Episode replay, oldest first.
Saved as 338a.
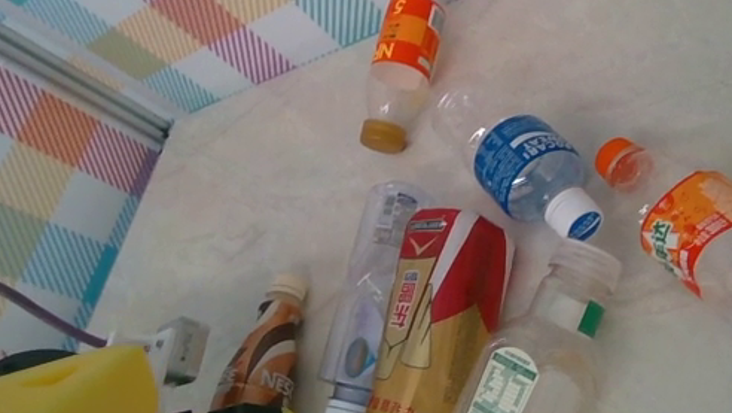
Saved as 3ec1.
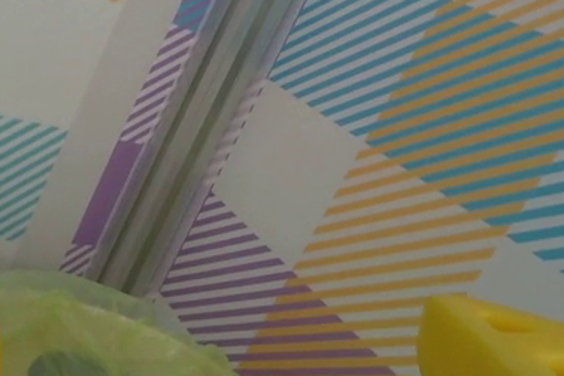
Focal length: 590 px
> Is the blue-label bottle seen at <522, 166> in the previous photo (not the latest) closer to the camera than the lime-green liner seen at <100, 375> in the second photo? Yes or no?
No
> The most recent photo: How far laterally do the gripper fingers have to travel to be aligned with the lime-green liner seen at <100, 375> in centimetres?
Left 5.1 centimeters
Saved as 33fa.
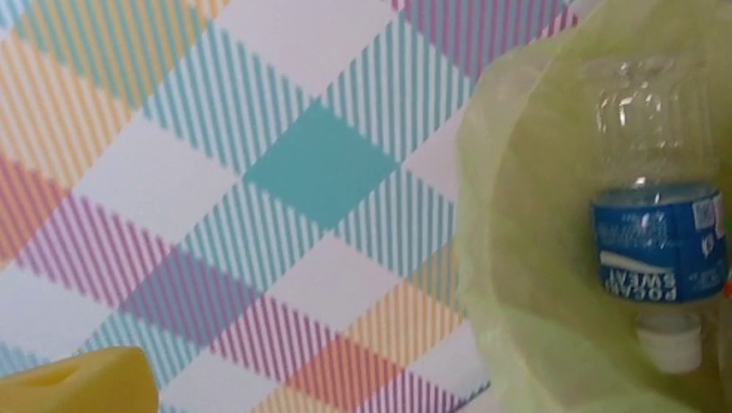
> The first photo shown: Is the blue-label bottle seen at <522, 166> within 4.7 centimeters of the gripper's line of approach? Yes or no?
No
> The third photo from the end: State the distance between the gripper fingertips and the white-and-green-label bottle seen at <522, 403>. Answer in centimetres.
23.3 centimeters
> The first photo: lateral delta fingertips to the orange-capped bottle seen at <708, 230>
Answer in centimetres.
Right 13.6 centimeters
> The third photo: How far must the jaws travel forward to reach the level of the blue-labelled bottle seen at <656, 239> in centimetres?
15.8 centimeters
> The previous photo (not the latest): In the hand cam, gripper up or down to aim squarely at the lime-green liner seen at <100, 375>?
Down
